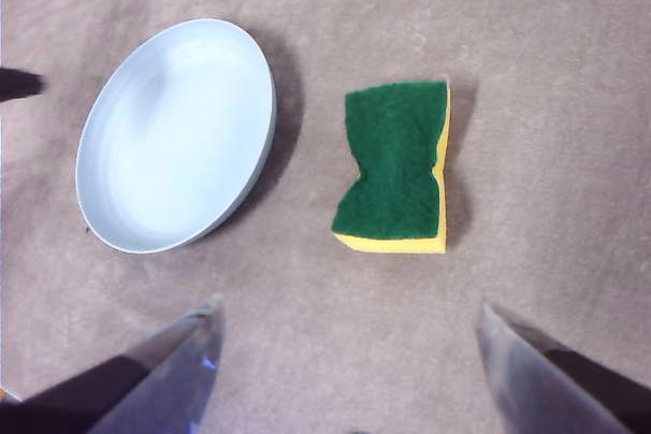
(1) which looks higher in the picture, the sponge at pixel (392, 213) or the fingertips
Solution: the sponge at pixel (392, 213)
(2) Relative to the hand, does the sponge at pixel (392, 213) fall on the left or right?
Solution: right
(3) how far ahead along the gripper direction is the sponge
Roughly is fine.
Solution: 146 millimeters
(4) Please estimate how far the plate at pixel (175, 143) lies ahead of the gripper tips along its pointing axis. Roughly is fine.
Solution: 292 millimeters
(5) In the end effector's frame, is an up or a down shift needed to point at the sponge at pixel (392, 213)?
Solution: down
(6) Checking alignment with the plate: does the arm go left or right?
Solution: left
